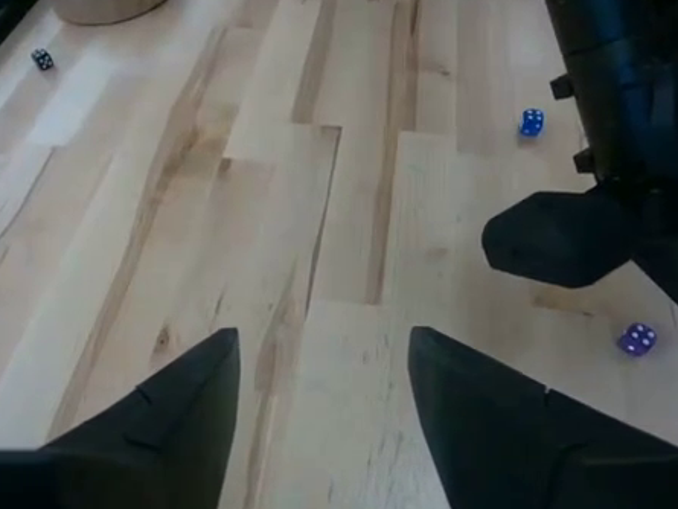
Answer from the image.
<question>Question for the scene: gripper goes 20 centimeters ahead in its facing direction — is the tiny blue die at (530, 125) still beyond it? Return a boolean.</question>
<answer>true</answer>
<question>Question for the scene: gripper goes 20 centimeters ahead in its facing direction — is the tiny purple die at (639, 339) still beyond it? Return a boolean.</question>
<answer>false</answer>
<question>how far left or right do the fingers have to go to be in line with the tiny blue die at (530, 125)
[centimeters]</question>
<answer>right 17.2</answer>
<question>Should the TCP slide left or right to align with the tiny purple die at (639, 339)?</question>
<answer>right</answer>
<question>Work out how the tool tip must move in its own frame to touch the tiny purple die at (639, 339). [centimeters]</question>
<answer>right 18.2, down 7.5 and forward 13.7</answer>
